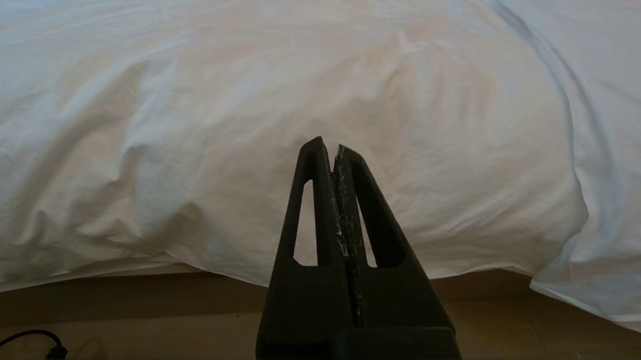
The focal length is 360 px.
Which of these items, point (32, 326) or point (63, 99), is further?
point (32, 326)

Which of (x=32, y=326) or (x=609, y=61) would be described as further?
(x=32, y=326)

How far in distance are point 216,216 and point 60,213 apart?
6.72 inches

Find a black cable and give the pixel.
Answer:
[37, 332]

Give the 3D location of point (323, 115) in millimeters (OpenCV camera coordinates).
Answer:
(3, -65, 368)

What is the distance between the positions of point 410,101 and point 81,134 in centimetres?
34.7

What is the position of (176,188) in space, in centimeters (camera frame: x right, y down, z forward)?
(-14.6, 0.8, 36.5)

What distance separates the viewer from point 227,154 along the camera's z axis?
1.177 ft

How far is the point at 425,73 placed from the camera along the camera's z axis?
1.328 ft

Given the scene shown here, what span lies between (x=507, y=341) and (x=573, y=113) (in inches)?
22.33

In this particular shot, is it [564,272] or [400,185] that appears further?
[564,272]

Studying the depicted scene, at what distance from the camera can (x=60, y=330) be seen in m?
0.772

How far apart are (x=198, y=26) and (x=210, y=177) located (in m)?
0.202

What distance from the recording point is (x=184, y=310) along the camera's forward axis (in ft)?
2.595

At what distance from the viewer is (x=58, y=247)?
1.336ft

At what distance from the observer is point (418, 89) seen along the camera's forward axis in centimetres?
39.8

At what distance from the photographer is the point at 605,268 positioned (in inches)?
15.62

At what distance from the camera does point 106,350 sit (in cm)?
75.6
